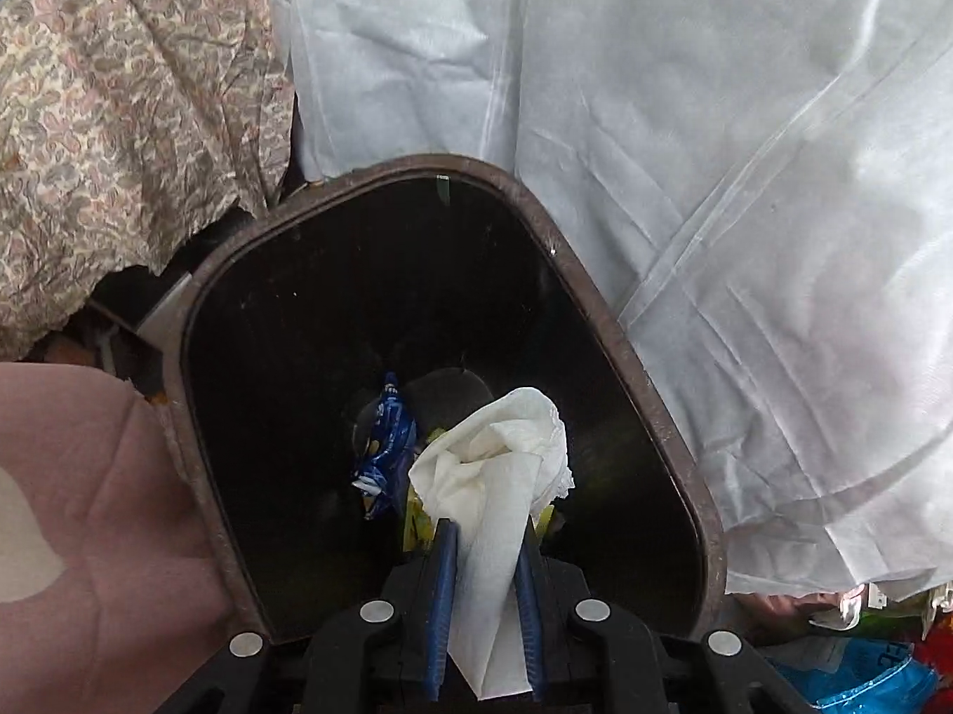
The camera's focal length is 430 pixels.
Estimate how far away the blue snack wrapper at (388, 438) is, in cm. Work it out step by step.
Physical size ~ 13.2 cm
Edges: (373, 518), (398, 388)
Apparent size = sqrt((398 - 373)**2 + (518 - 388)**2) = 132 px
Distance = focal length * physical size / apparent size = 430 * 13.2 / 132 = 43.0 cm
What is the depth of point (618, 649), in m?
0.066
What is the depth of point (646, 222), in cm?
18.2
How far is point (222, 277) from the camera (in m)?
0.195
